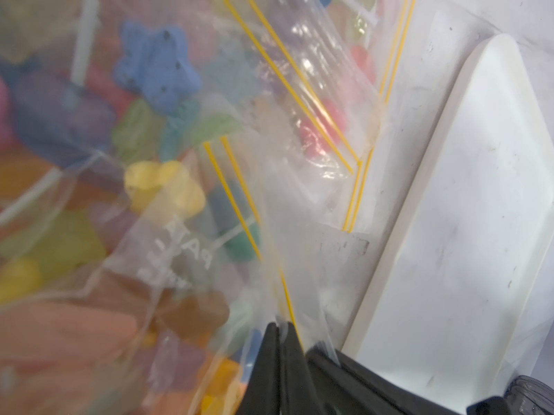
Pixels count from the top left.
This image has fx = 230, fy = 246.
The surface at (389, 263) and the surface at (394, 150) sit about three inches from each other.
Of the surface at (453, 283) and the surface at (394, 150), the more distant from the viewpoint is the surface at (453, 283).
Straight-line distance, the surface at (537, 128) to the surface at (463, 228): five inches.
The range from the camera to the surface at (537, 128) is eight inches.
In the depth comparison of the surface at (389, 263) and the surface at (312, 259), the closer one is the surface at (312, 259).
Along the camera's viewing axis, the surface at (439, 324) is eight inches out.
